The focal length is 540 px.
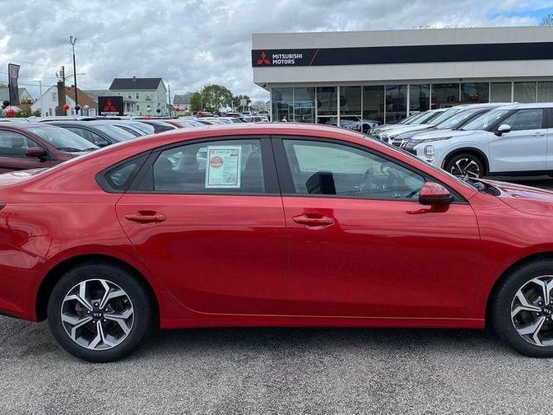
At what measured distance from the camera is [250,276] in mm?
3443

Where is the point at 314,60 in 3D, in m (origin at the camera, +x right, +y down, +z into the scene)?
(1.93, -7.42, 26.68)

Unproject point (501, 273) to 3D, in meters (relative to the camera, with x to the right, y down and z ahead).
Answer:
(1.43, 0.42, 3.37)

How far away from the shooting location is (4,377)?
3515mm

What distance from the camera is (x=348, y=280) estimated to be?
11.2 ft

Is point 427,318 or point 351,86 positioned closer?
point 427,318

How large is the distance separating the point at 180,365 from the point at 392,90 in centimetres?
2615

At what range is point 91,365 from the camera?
3629mm

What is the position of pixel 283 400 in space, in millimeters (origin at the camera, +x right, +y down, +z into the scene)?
(42, 1099, 3127)

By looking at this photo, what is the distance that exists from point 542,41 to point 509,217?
87.8 ft

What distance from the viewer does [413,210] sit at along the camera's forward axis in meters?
3.35

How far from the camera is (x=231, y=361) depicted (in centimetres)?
363

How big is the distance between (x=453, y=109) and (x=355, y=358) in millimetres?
12408

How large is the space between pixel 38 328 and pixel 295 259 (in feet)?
7.32

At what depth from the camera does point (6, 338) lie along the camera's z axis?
412 cm

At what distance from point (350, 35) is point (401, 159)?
2458 centimetres

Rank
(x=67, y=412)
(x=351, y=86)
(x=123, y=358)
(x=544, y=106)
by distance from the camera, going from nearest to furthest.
(x=67, y=412) → (x=123, y=358) → (x=544, y=106) → (x=351, y=86)

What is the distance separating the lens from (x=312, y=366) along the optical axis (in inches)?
138

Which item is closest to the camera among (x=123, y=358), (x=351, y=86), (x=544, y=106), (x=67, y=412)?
(x=67, y=412)

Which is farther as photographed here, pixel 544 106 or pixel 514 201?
pixel 544 106

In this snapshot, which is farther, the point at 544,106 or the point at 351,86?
the point at 351,86

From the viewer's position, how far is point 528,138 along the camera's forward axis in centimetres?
1027

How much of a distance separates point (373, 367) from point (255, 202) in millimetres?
1297
